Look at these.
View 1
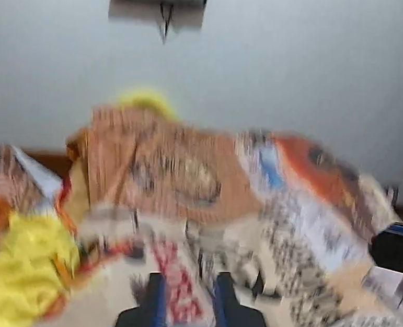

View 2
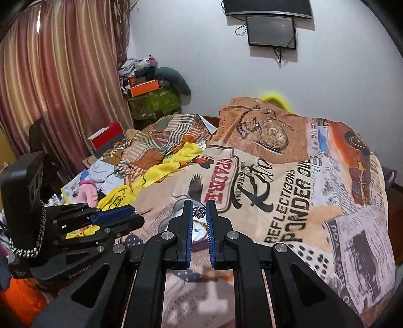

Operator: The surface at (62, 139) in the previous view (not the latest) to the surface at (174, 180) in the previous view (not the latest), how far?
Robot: approximately 1.08 meters
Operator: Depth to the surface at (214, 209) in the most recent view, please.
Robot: approximately 0.11 meters
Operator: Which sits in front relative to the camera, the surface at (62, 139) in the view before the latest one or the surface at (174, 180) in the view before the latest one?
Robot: the surface at (174, 180) in the view before the latest one
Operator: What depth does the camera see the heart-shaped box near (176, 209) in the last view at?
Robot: approximately 0.29 meters
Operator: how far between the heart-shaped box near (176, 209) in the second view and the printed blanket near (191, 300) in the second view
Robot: approximately 0.17 meters
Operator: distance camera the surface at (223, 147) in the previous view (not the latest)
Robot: approximately 0.90 meters
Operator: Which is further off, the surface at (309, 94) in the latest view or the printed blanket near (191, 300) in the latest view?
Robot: the surface at (309, 94) in the latest view
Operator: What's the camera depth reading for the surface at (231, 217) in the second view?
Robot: approximately 0.29 meters
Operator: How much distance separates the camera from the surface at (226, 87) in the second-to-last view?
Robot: approximately 1.52 meters
